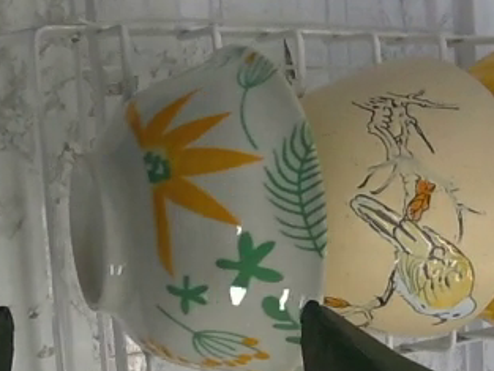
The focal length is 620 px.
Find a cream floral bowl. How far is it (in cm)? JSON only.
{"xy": [196, 199], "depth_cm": 17.2}
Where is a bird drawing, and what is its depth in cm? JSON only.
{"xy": [431, 278], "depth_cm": 20.5}
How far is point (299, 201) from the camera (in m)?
0.170
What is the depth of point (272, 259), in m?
0.171
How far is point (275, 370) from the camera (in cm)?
19.6
